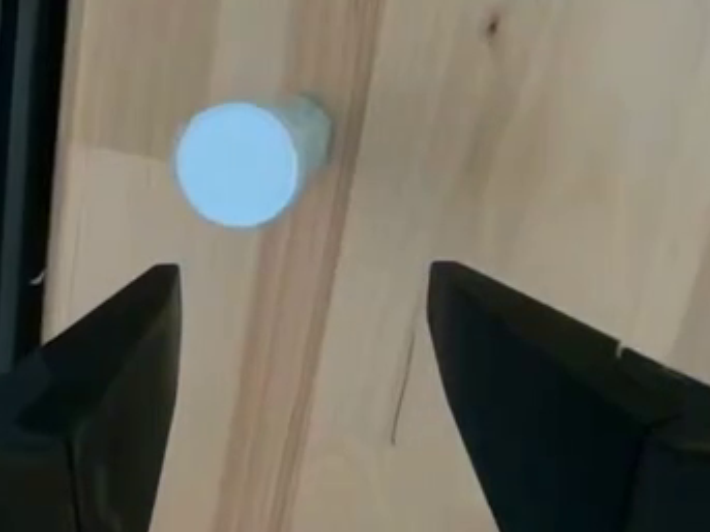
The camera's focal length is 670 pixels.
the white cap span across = 26 millimeters
